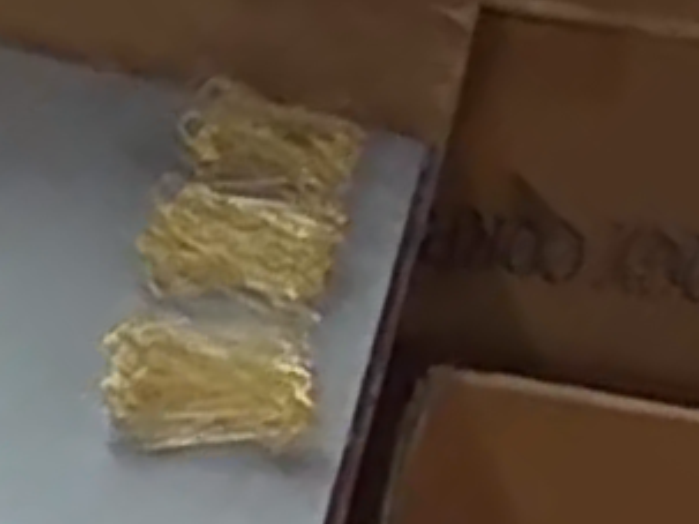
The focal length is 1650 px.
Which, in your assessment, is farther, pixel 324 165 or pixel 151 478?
pixel 324 165

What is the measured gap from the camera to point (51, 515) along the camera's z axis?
0.54 meters

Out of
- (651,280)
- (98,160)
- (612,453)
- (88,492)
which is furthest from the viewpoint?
(651,280)

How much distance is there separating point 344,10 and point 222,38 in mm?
64

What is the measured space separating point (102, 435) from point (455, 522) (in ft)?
0.84

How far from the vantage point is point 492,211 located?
803 millimetres

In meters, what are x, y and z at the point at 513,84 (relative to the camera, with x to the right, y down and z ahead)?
(0.079, -0.086, 0.806)

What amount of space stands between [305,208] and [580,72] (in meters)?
0.20

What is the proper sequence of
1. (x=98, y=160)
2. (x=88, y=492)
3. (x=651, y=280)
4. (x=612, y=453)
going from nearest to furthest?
(x=88, y=492) < (x=98, y=160) < (x=612, y=453) < (x=651, y=280)

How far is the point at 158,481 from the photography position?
55.2 cm

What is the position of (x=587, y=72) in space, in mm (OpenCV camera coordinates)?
(112, -89, 787)

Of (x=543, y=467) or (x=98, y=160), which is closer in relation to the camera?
(x=98, y=160)

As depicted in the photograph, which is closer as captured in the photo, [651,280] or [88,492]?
[88,492]

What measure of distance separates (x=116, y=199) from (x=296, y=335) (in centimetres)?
9.7

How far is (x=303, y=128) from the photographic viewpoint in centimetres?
69.7

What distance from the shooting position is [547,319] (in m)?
0.84

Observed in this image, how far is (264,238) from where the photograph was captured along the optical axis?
2.104 ft

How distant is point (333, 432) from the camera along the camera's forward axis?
0.58 metres

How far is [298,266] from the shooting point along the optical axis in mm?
630

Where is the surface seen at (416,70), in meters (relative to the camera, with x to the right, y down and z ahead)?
(0.029, -0.084, 0.725)

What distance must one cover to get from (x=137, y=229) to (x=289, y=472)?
0.418ft

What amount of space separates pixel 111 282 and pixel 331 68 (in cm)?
17.6

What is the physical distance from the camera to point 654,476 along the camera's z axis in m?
0.73
